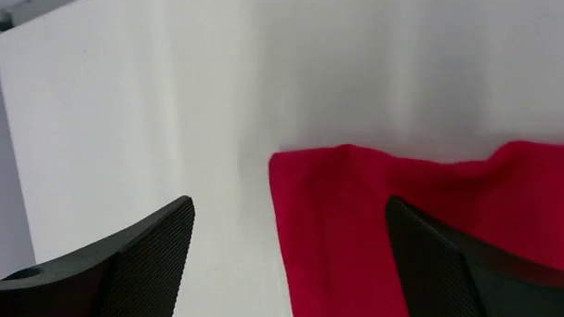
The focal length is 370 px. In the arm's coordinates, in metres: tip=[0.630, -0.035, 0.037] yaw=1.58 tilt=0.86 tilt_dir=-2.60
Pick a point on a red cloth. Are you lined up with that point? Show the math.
Red cloth: at (524, 200)
Going straight down, the gripper lands at: (312, 194)
Offset right in the image ≈ 0.082 m
Offset up in the image ≈ 0.008 m
Image right, in the arm's axes = (cos(yaw), sin(yaw)) = (cos(1.58), sin(1.58)) = (-0.009, 1.000)
Image up, in the arm's axes = (-sin(yaw), cos(yaw)) = (-1.000, -0.009)
Move = offset right × image right + offset up × image up = 0.082 × (-0.009, 1.000) + 0.008 × (-1.000, -0.009) = (-0.009, 0.082) m
Target = tip + move = (0.630, -0.035) + (-0.009, 0.082) = (0.621, 0.047) m
Distance to move = √((-0.009)² + 0.082²) = 0.082 m
Lined up (within 0.02 m)? 0.082 ≥ 0.02, so no
